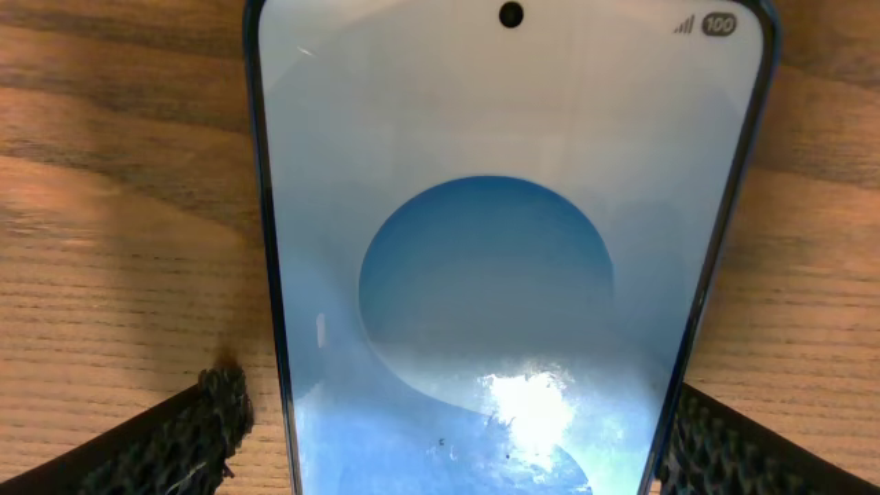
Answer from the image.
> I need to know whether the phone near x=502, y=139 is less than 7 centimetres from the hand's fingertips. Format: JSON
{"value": true}
